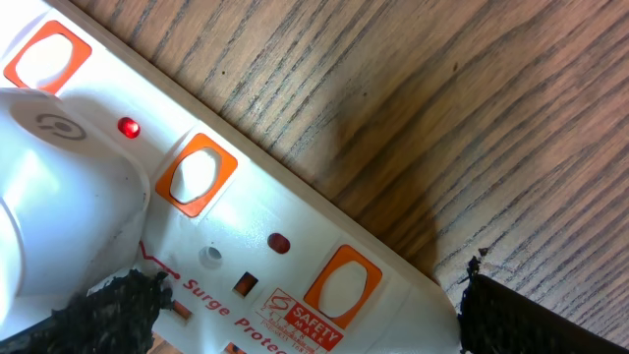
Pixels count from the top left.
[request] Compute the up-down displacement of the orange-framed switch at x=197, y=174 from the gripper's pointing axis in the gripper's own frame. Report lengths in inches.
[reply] 1.3in up
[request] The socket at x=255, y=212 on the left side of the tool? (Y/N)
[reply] Y
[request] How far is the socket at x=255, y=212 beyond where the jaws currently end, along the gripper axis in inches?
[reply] 0.4in
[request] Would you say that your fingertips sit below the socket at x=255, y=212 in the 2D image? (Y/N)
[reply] Y
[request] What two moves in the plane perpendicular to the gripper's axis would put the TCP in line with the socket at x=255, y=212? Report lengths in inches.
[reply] 0.7in left and 0.9in up
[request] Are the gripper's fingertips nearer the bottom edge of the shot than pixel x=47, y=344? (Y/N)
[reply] N
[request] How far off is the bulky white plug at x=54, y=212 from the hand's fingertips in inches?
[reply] 2.6in
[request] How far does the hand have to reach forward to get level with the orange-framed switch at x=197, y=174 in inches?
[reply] 0.5in
